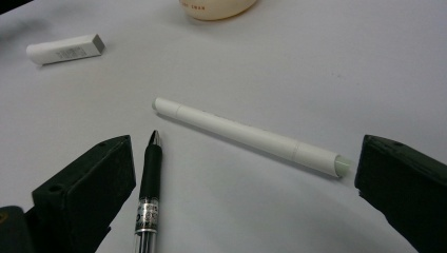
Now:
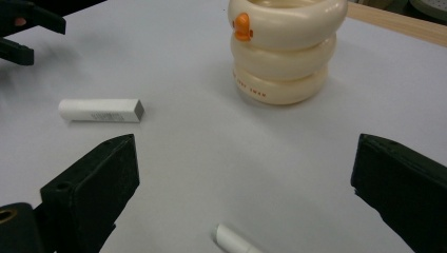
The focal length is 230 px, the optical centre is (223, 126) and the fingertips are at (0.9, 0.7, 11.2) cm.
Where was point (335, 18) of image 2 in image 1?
out of view
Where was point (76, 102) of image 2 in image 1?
[41, 44]
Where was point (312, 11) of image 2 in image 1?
out of view
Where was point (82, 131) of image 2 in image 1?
[52, 72]
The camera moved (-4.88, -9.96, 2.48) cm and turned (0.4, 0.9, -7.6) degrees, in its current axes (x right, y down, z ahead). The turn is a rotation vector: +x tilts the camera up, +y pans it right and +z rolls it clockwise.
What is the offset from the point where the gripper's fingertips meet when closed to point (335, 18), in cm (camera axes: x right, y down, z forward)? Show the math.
Same point in image 1: out of view, so can't triangulate
Depth by eye ~ 18.1 cm
Right of the camera ~ 9.0 cm
Down from the camera ~ -8.6 cm
From the fingertips = (right, down, depth) - fingertips = (9.0, -8.6, 18.1) - (0.9, 0.7, 11.2) = (8.1, -9.3, 6.9) cm
If I closed now, would that point be between the fingertips? no
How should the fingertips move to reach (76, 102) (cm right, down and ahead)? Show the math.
Same point in image 1: (41, 44)
Lens distortion: small
With the camera's turn undone = (41, 44) rotated by (-0.4, -0.9, 7.6) degrees = (48, 21)
Shift in y = 21 - 102 = -81 px
Pixels from centre = 21 - 126 = -105 px
Depth = (focal length * move down - pixels from centre * move ahead) / shift = (230 * (-9.96) - (-105) * 2.48) / (-81) = (-2290.8 - (-260.4)) / (-81) = -2030.4 / (-81) = 25.1 cm
Right of the camera ~ -16.2 cm
Down from the camera ~ -2.6 cm
From the fingertips = (right, down, depth) - fingertips = (-16.2, -2.6, 25.1) - (0.9, 0.7, 11.2) = (-17.1, -3.3, 13.9) cm
If I closed now, would that point be between the fingertips? no
